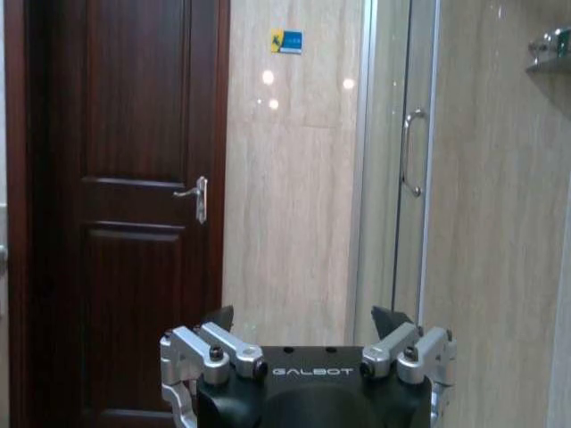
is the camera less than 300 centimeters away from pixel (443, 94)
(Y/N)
Y

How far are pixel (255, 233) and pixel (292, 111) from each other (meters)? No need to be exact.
About 0.39 meters apart.

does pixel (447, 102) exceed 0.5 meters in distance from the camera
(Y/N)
Y

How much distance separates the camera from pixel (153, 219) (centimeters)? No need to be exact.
Estimated at 123 centimeters.

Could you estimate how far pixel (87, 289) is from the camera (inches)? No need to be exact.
49 inches.

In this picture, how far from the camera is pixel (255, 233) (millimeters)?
1143 millimeters, roughly.

